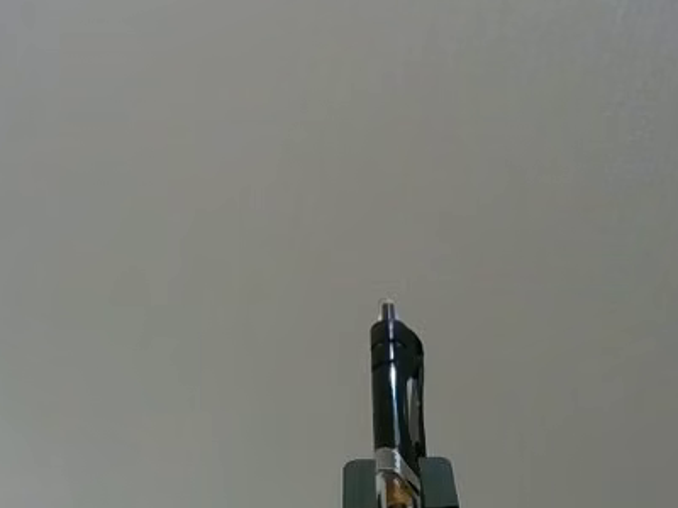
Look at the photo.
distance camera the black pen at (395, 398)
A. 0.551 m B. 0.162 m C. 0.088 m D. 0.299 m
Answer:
B. 0.162 m
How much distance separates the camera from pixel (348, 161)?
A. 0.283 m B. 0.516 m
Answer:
A. 0.283 m
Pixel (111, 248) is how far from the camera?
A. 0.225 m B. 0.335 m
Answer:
B. 0.335 m
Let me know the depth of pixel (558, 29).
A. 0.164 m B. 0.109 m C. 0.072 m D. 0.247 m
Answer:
D. 0.247 m
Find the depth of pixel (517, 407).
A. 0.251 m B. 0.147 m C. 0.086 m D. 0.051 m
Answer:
A. 0.251 m
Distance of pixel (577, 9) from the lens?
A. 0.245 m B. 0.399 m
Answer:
A. 0.245 m
